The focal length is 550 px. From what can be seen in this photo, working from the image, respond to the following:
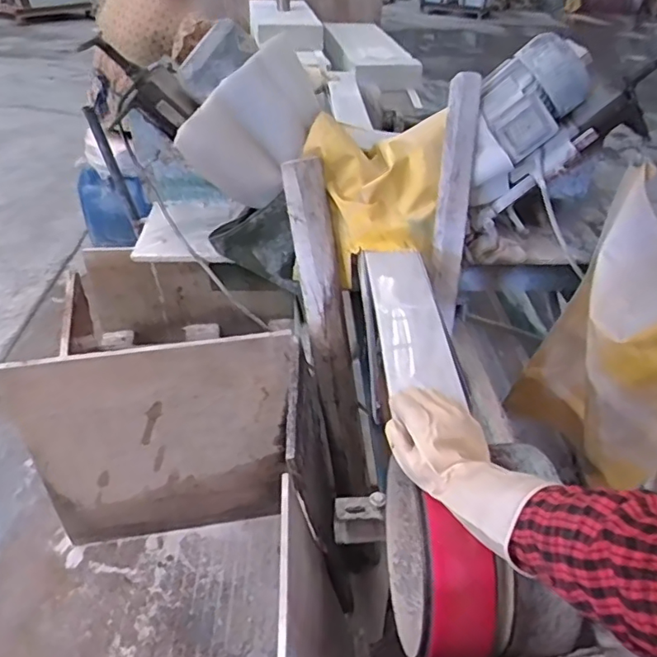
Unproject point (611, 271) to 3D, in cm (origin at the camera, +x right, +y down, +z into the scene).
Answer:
(52.8, -10.6, 102.2)

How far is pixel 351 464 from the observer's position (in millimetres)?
1243

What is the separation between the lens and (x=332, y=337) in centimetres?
111.3

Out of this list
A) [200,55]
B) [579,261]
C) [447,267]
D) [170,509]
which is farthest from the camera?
[170,509]

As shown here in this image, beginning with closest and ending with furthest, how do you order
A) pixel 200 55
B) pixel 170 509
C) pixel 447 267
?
pixel 200 55, pixel 447 267, pixel 170 509

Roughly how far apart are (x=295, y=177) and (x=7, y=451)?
1304 millimetres

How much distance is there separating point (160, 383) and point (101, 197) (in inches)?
48.10

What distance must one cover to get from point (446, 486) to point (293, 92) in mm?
773

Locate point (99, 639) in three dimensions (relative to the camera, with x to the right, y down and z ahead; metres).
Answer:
(-0.496, 0.673, 1.185)

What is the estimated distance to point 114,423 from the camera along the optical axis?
1131 mm

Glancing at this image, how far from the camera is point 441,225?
106.7cm

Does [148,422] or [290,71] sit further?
[148,422]

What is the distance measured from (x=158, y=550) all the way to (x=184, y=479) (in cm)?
22.7

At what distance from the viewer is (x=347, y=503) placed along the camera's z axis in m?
0.960

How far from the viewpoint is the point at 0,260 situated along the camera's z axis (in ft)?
7.453

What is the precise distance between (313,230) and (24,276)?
1.654m

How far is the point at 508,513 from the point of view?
505 mm

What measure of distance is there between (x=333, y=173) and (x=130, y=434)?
2.253ft

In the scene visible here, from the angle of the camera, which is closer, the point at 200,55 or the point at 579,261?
the point at 200,55

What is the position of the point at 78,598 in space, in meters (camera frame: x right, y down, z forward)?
(-0.569, 0.616, 1.246)

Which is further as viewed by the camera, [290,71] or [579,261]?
[579,261]

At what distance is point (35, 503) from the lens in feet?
4.690

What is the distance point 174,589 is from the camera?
4.210ft
